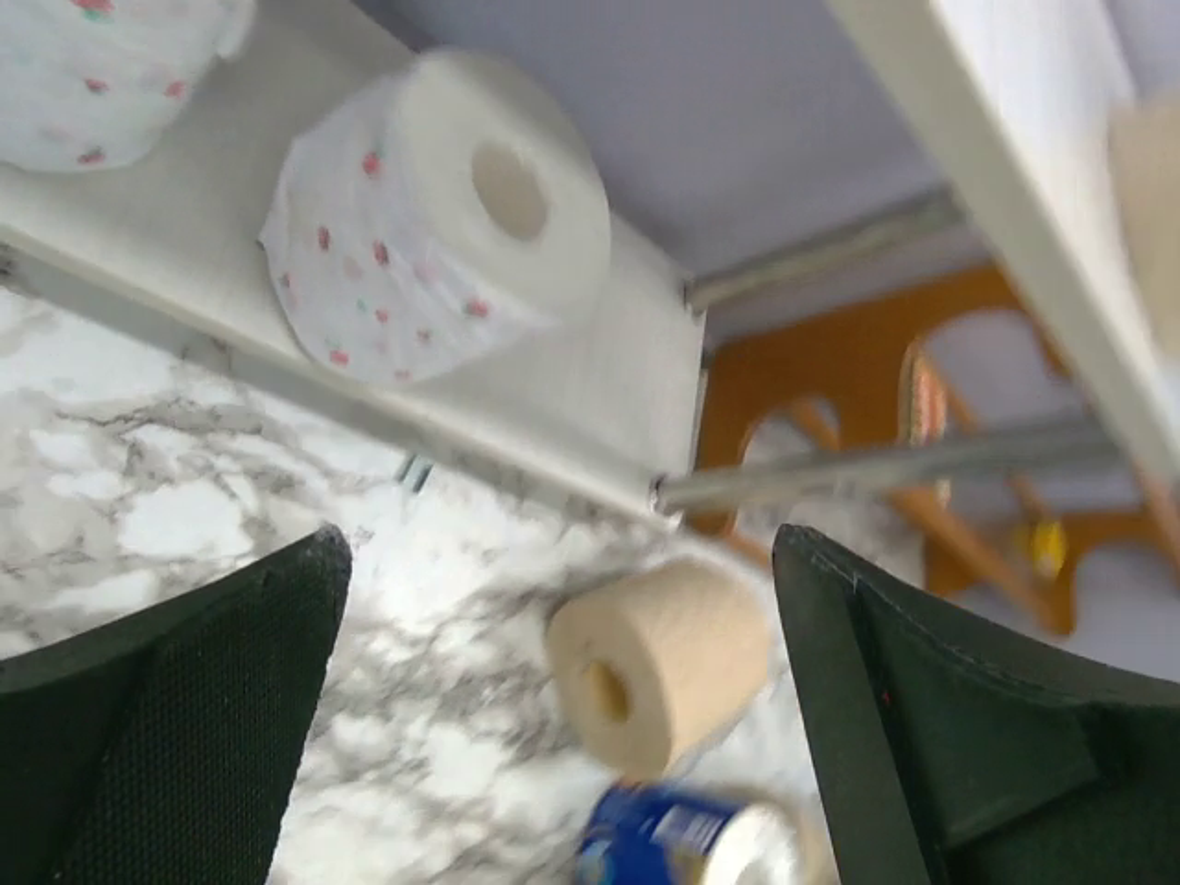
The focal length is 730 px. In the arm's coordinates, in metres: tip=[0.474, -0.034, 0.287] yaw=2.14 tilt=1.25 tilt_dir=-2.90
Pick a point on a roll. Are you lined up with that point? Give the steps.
Roll: pixel (660, 653)
Going straight down, the gripper lands at: (183, 593)
Error right in the image ≈ 0.230 m
Error up in the image ≈ -0.031 m
Image right, in the arm's axes = (cos(yaw), sin(yaw)) = (cos(2.14), sin(2.14)) = (-0.539, 0.842)
Image up, in the arm's axes = (-sin(yaw), cos(yaw)) = (-0.842, -0.539)
Move = error right · image right + error up · image up = 0.230 · (-0.539, 0.842) + (-0.031) · (-0.842, -0.539) = (-0.098, 0.210) m
Goal = tip + move = (0.474, -0.034) + (-0.098, 0.210) = (0.376, 0.176) m
Length of the move = √((-0.098)² + 0.210²) = 0.232 m
Lined up (within 0.02 m)? 0.232 ≥ 0.02, so no
